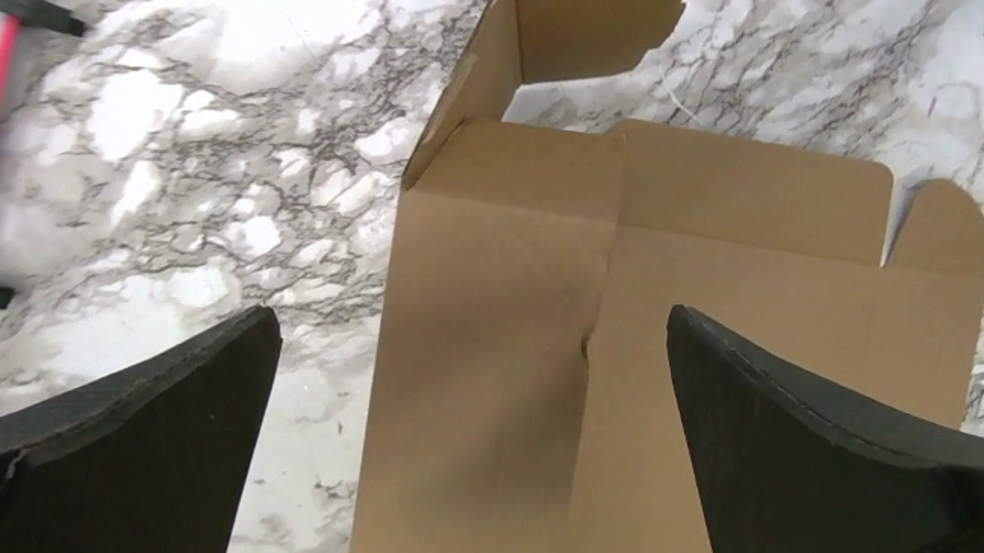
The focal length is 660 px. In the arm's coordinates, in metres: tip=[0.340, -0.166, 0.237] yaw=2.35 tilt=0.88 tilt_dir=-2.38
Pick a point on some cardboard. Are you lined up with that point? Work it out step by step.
Cardboard: at (569, 229)
Going straight down, the gripper lands at: (472, 307)
Offset right in the picture ≈ 0.026 m
Offset up in the picture ≈ 0.021 m
Picture right, in the arm's axes = (cos(yaw), sin(yaw)) = (cos(2.35), sin(2.35)) = (-0.703, 0.711)
Picture up, in the arm's axes = (-sin(yaw), cos(yaw)) = (-0.711, -0.703)
Move = offset right * picture right + offset up * picture up = 0.026 * (-0.703, 0.711) + 0.021 * (-0.711, -0.703) = (-0.033, 0.004) m
Goal = tip + move = (0.340, -0.166) + (-0.033, 0.004) = (0.307, -0.162) m
Length of the move = sqrt((-0.033)^2 + 0.004^2) = 0.033 m
Lined up (within 0.02 m)? 0.033 >= 0.02, so no
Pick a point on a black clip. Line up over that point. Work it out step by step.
Black clip: at (44, 15)
Going straight down, the gripper lands at: (472, 307)
Offset right in the picture ≈ -0.220 m
Offset up in the picture ≈ 0.134 m
Picture right, in the arm's axes = (cos(yaw), sin(yaw)) = (cos(2.35), sin(2.35)) = (-0.703, 0.711)
Picture up, in the arm's axes = (-sin(yaw), cos(yaw)) = (-0.711, -0.703)
Move = offset right * picture right + offset up * picture up = -0.220 * (-0.703, 0.711) + 0.134 * (-0.711, -0.703) = (0.059, -0.251) m
Goal = tip + move = (0.340, -0.166) + (0.059, -0.251) = (0.399, -0.417) m
Length of the move = sqrt(0.059^2 + (-0.251)^2) = 0.258 m
Lined up before moving (within 0.02 m)? 0.258 >= 0.02, so no
